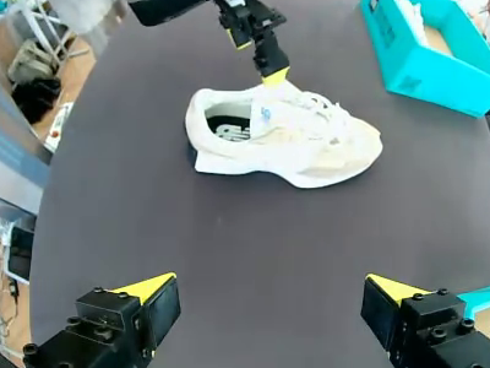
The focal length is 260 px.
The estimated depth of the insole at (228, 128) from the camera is 36 cm.
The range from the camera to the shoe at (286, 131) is 30 cm.
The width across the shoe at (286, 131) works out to 12 cm.
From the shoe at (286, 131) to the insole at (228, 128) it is 10 cm.
